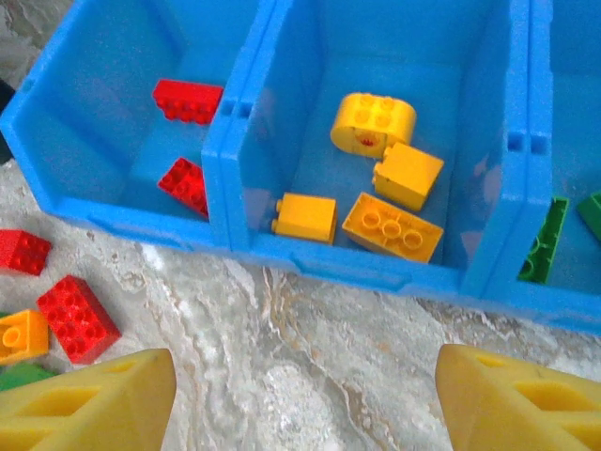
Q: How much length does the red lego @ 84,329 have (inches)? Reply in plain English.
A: Physically, the red lego @ 84,329 is about 2.5 inches in length.
